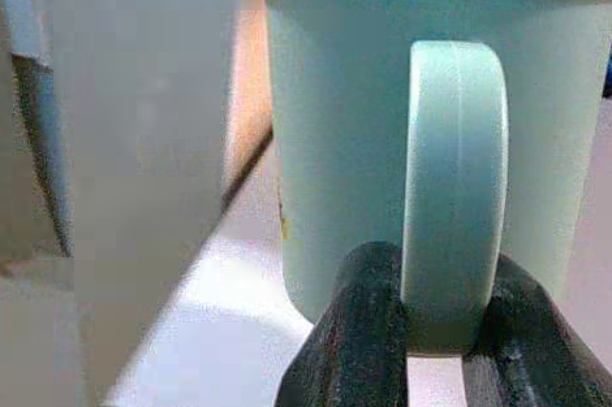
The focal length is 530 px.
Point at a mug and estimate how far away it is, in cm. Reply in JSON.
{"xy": [436, 86], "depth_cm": 7.3}
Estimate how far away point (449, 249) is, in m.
0.070
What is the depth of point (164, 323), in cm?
18.4
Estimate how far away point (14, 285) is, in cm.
32.3
